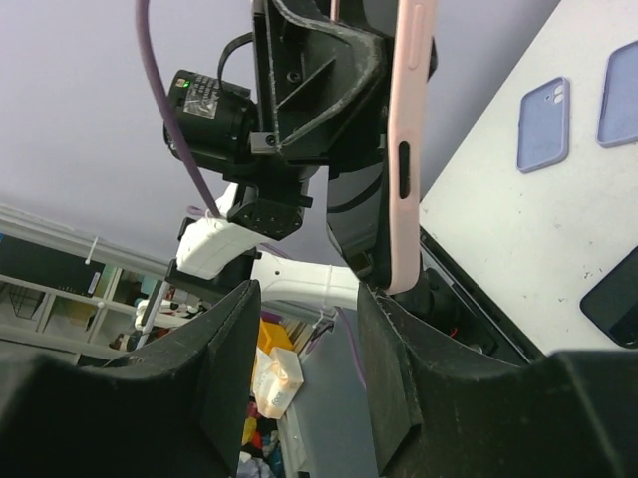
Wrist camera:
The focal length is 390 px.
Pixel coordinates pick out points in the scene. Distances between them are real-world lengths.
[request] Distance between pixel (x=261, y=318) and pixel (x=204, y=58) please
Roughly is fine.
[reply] 28 inches.
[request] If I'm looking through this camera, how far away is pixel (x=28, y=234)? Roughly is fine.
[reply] 26 inches.
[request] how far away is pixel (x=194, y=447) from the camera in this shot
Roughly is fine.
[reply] 3 inches.
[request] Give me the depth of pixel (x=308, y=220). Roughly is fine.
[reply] 33 inches.
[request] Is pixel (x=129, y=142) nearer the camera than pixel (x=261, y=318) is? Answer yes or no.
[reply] Yes.
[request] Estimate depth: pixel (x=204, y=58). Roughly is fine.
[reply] 24 inches.
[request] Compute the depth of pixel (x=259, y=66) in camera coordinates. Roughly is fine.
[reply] 9 inches.
